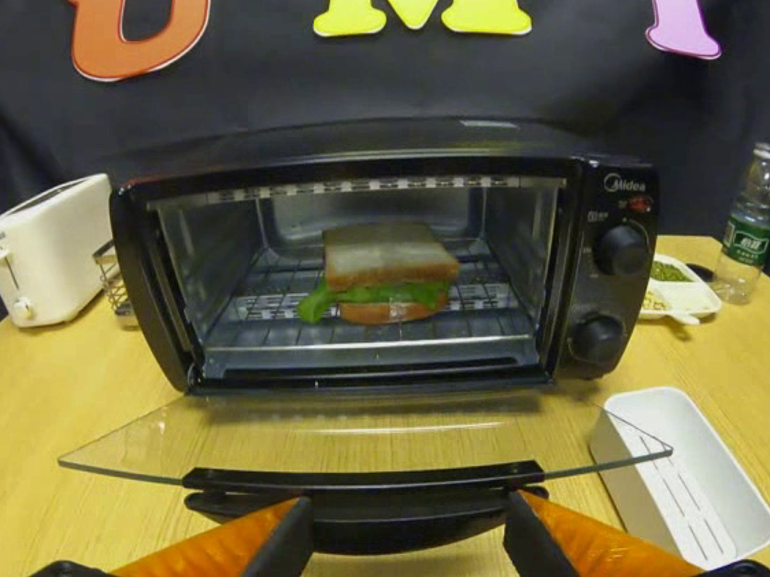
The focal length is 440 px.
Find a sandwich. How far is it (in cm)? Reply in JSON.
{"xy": [389, 262], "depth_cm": 30.4}
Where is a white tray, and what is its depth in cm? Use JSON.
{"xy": [688, 502], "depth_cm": 17.8}
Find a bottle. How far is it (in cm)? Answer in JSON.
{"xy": [761, 200], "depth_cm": 33.3}
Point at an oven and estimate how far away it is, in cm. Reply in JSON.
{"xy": [493, 330], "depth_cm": 30.4}
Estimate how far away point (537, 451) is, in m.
0.261
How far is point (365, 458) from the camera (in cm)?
26.0
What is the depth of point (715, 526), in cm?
16.5
